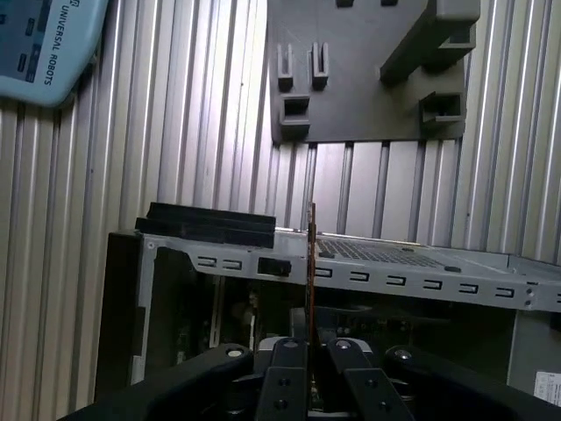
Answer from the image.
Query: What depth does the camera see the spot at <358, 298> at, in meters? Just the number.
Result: 0.225
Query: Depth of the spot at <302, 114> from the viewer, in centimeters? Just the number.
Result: 35.6
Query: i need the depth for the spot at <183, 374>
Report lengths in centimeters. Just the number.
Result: 9.6
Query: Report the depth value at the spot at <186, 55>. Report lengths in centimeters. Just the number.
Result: 37.0
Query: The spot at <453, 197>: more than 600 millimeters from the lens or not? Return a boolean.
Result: false
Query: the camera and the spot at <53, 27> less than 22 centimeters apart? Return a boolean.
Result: false
